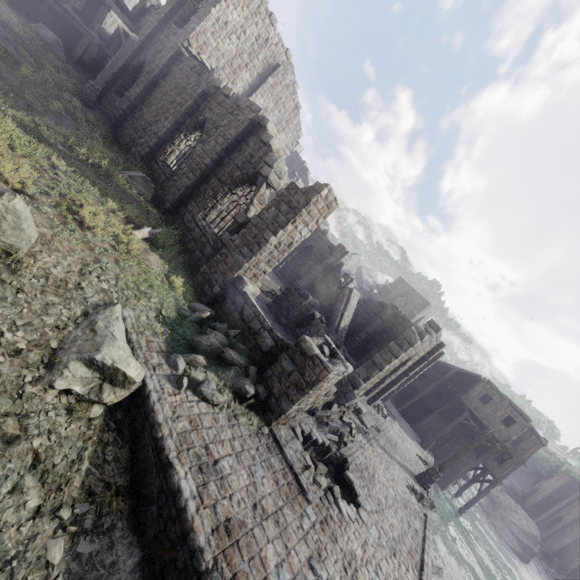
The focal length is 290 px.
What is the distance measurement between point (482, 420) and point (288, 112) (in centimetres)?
3222

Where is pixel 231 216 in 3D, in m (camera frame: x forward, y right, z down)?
(15.42, -3.11, -3.93)

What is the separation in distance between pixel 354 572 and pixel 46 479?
669cm

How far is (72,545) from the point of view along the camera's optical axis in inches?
157

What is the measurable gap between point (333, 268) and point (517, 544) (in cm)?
4269

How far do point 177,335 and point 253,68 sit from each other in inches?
819

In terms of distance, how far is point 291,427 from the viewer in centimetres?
920

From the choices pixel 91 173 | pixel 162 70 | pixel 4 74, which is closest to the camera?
pixel 91 173

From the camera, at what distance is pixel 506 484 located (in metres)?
63.7

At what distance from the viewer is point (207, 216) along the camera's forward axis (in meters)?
12.6

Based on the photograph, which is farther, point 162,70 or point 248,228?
point 162,70

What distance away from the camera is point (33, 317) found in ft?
15.8

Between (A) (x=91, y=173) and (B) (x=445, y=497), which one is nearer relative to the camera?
(A) (x=91, y=173)

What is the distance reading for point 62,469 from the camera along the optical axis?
4242mm

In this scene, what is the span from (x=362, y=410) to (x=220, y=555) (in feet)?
41.5

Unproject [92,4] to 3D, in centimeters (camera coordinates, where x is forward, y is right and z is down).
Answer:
(2042, -1388, -2007)

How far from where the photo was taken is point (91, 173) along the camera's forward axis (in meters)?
9.35

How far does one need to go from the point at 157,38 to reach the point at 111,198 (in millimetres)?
17277

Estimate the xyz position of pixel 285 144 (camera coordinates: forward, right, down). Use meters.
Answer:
(25.89, -0.36, -12.99)

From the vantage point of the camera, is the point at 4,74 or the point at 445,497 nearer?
the point at 4,74

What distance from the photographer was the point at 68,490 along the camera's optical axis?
421 cm

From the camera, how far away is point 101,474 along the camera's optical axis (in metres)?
4.67

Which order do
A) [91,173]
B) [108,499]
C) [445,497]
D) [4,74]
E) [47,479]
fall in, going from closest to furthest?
[47,479] < [108,499] < [91,173] < [4,74] < [445,497]
